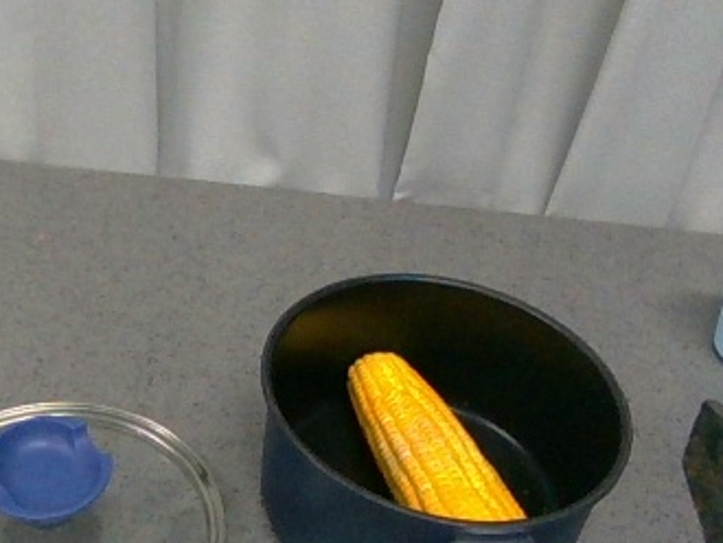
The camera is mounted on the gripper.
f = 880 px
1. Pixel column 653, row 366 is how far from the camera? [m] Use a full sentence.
Pixel column 653, row 366 sits 0.603 meters from the camera.
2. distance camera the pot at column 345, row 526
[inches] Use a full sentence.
The range from the camera to the pot at column 345, row 526 is 14.5 inches.
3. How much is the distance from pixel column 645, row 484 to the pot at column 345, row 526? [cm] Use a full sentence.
The distance of pixel column 645, row 484 from the pot at column 345, row 526 is about 21.3 centimeters.
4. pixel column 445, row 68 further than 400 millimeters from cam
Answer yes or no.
yes
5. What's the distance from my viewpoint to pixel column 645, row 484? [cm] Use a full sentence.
Pixel column 645, row 484 appears at a camera distance of 50.8 centimeters.
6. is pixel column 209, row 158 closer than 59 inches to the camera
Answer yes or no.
yes
